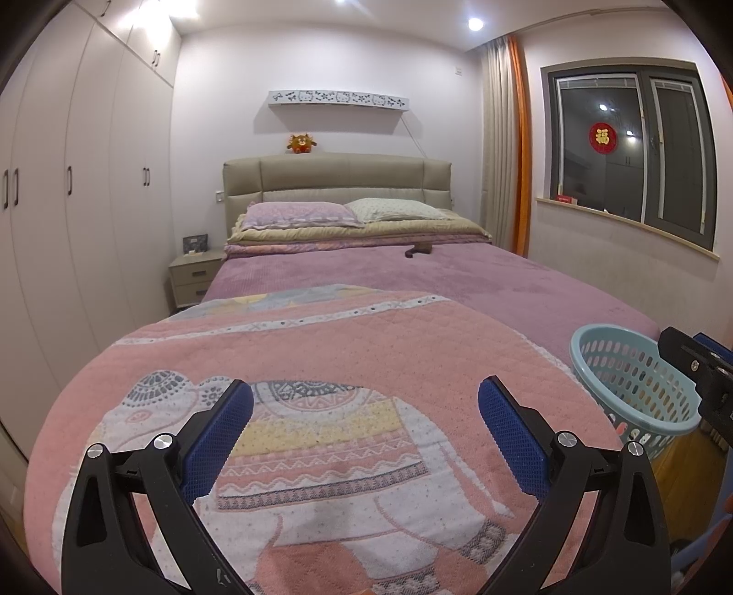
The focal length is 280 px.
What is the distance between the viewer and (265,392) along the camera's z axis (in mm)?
225

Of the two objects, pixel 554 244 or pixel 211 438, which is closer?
pixel 211 438

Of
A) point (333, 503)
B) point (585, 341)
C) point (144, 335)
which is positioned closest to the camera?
point (333, 503)

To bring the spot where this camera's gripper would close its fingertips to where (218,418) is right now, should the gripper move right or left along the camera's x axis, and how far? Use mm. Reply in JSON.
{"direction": "left", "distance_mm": 44}

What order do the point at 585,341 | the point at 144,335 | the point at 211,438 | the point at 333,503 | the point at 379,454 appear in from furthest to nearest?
the point at 585,341 → the point at 144,335 → the point at 379,454 → the point at 333,503 → the point at 211,438

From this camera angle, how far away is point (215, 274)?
180.1cm

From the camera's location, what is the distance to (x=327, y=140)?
200.5 cm

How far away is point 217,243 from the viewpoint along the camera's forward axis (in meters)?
2.043

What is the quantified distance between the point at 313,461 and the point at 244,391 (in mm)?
111

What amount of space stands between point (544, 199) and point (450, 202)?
85.2 cm

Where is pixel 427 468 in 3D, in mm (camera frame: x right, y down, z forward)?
(40, 112, 163)

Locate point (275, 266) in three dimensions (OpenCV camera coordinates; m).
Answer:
(-0.424, -0.171, 1.252)

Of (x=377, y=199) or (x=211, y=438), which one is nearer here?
(x=211, y=438)

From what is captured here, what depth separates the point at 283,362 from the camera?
0.264m

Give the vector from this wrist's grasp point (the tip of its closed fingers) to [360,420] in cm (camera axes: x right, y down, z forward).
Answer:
(-0.5, 5.6, 7.4)

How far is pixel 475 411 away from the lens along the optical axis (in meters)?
0.206

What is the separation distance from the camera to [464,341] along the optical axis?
29.6 centimetres

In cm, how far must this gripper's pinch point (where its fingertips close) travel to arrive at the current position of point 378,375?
12.3

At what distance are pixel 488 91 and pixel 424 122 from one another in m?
0.788

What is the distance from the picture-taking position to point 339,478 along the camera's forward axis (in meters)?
0.159

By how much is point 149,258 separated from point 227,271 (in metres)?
0.858

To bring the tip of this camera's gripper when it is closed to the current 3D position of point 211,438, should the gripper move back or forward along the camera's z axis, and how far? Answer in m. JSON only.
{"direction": "back", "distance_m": 0.066}

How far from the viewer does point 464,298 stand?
2.997ft

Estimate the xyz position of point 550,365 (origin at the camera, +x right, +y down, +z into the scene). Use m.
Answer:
(0.195, 0.067, 0.248)

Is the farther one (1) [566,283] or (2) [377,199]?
(2) [377,199]

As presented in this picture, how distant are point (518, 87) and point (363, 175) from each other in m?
1.670

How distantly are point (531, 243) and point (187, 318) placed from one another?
2.504m
